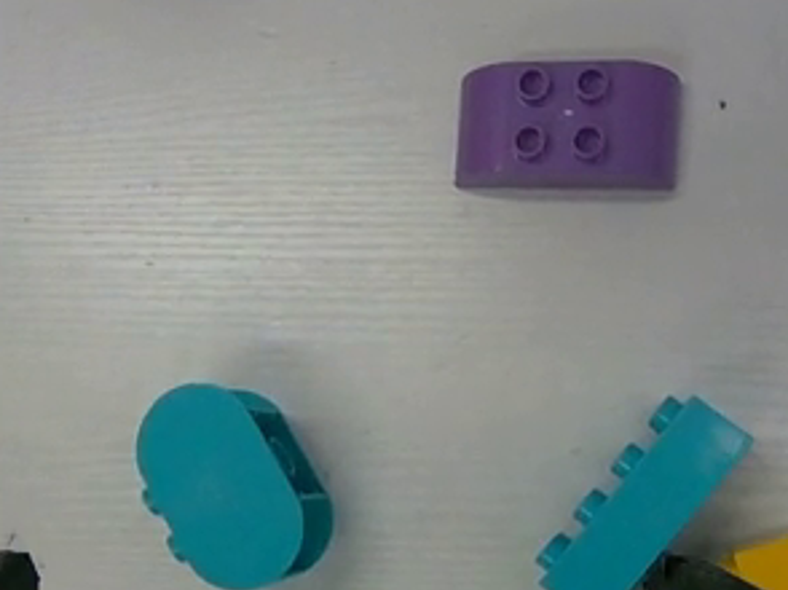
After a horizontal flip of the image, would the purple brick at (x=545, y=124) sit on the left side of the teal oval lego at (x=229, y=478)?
yes
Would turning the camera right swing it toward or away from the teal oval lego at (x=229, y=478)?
away from
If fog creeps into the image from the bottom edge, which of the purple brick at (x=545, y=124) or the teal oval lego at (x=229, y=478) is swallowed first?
the teal oval lego
